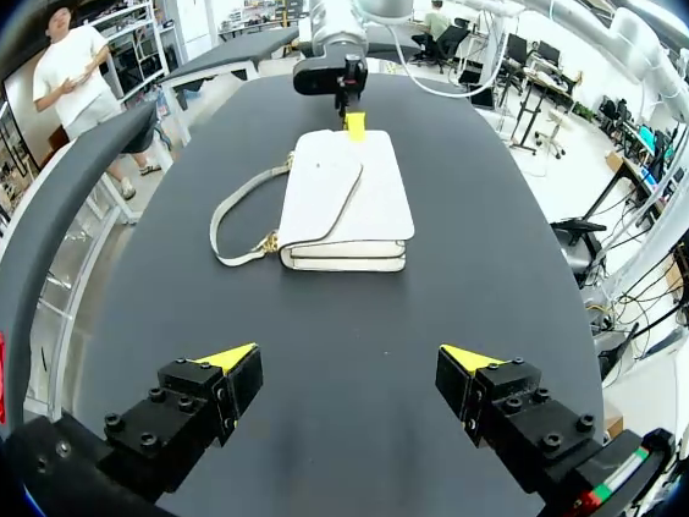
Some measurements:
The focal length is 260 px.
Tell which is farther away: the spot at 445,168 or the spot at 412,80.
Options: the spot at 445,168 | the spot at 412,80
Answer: the spot at 412,80
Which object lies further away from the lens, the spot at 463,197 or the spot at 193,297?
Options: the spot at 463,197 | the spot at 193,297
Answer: the spot at 463,197
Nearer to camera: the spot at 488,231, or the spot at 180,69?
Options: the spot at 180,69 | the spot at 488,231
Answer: the spot at 488,231
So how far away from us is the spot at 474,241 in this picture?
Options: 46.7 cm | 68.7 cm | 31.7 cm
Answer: 31.7 cm
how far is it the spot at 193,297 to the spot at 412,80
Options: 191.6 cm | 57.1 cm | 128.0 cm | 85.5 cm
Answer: 85.5 cm
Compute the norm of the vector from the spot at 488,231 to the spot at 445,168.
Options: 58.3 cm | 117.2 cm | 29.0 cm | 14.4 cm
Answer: 14.4 cm
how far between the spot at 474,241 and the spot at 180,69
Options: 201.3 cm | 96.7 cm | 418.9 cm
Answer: 201.3 cm
